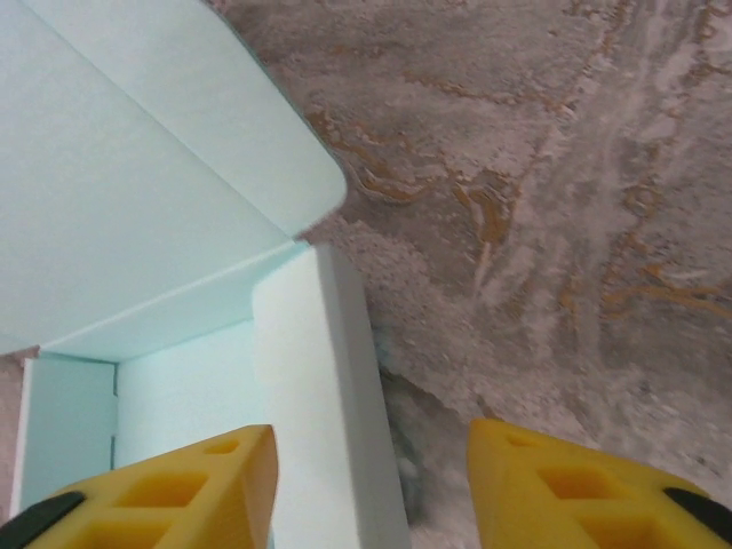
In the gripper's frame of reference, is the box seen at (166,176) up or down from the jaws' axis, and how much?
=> up: 46 mm
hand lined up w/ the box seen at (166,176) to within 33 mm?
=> no
